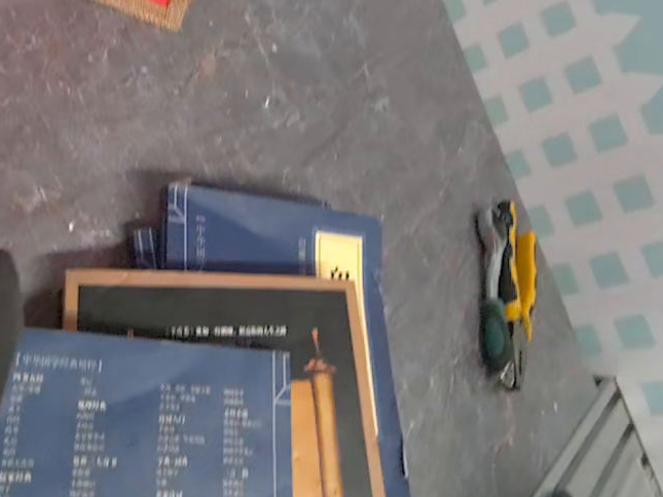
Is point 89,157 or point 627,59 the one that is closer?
point 89,157

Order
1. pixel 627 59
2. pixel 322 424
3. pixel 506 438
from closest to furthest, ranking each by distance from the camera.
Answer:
pixel 322 424
pixel 506 438
pixel 627 59

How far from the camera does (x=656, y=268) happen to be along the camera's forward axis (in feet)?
2.46

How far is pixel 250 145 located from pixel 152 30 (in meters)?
0.09

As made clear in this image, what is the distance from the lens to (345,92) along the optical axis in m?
0.53

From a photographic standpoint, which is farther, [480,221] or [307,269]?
[480,221]

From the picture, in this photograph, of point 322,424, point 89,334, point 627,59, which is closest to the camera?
point 89,334

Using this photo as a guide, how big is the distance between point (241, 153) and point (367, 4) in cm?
24.6

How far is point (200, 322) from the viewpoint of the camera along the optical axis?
325 mm

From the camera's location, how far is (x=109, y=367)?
11.09 inches

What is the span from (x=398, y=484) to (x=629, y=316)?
43.0 centimetres

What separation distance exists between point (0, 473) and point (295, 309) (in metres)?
0.16

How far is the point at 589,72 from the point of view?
2.371 ft

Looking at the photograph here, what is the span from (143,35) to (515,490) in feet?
1.35

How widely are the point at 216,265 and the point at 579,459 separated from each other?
1.427ft

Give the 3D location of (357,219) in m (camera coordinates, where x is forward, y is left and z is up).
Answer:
(0.434, -0.012, 0.019)

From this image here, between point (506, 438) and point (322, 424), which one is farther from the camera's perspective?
point (506, 438)

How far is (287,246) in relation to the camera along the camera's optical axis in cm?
39.1

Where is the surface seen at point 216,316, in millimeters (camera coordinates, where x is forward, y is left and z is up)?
(330, 55, -28)

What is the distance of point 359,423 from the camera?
1.236ft

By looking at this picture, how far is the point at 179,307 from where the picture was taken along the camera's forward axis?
1.055 ft

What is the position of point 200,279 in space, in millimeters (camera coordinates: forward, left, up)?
(329, 63, -13)

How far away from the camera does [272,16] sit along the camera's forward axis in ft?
1.55
